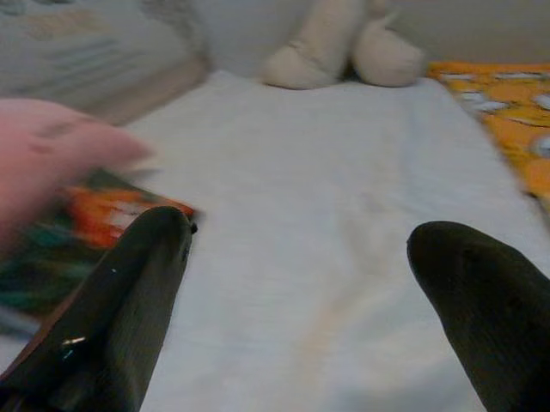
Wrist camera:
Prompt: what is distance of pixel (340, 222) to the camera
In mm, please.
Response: 440 mm

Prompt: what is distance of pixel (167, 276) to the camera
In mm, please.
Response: 85 mm

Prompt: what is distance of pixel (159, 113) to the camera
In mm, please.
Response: 870 mm

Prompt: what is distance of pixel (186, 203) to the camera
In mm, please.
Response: 491 mm

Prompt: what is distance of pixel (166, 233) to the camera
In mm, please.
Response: 87 mm

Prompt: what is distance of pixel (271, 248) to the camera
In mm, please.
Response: 403 mm

